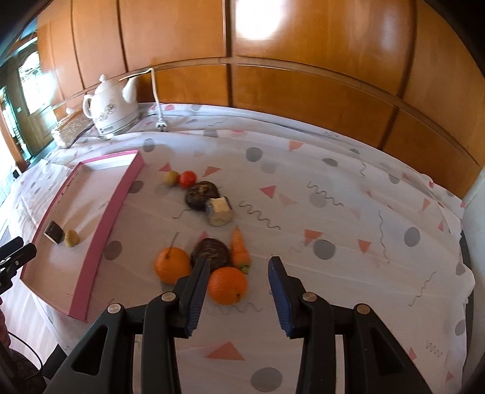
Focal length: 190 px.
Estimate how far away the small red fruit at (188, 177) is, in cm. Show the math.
Real span ≈ 2.9 cm
Edge pixels: (178, 184), (195, 174)
Apparent span = sqrt((195 - 178)^2 + (184 - 174)^2) = 20 px
Distance = focal length * real span / apparent span = 190 * 2.9 / 20 = 27.6 cm
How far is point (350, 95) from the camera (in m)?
0.28
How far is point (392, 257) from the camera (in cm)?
20.0
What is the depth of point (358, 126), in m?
0.32
